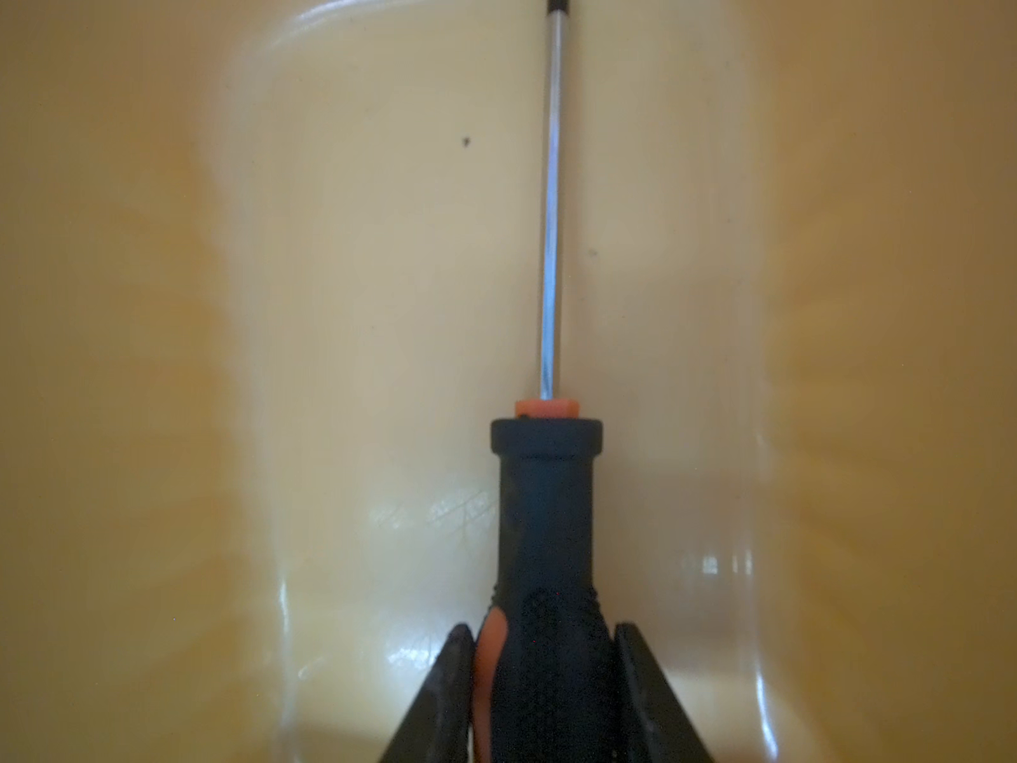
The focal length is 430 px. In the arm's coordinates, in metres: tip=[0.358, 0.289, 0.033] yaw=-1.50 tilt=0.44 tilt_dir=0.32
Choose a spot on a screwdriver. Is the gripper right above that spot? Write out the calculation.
Screwdriver: pixel (545, 528)
Spot straight below the gripper: (541, 643)
Offset right in the image ≈ 0.002 m
Offset up in the image ≈ 0.026 m
Image right, in the arm's axes = (cos(yaw), sin(yaw)) = (cos(-1.50), sin(-1.50)) = (0.071, -0.997)
Image up, in the arm's axes = (-sin(yaw), cos(yaw)) = (0.997, 0.071)
Move = offset right × image right + offset up × image up = 0.002 × (0.071, -0.997) + 0.026 × (0.997, 0.071) = (0.026, 0.000) m
Target = tip + move = (0.358, 0.289) + (0.026, 0.000) = (0.384, 0.289) m
Distance to move = √(0.026² + 0.000²) = 0.026 m
Lined up (within 0.02 m)? 0.026 ≥ 0.02, so no
